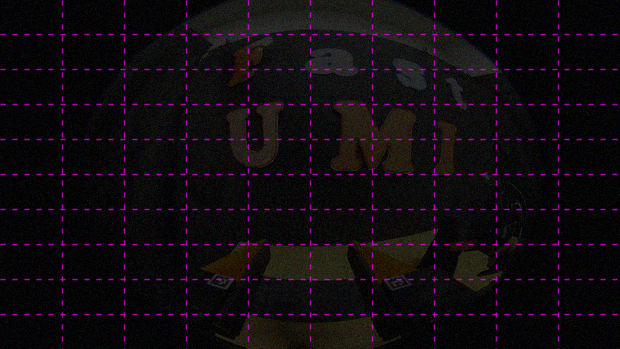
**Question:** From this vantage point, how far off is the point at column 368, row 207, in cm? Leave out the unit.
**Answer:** 61.6

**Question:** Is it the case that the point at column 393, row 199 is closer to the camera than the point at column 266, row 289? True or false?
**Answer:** False.

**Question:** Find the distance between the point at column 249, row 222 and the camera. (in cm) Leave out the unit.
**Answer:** 60.9

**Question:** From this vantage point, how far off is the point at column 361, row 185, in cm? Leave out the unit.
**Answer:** 59.1

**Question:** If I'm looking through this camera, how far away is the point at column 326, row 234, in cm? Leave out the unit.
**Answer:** 62.3

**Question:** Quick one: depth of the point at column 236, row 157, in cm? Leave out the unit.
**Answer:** 54.7

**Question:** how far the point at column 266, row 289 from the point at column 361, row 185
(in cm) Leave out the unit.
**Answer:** 53.8

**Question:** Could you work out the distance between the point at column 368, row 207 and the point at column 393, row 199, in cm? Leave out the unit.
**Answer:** 13.1

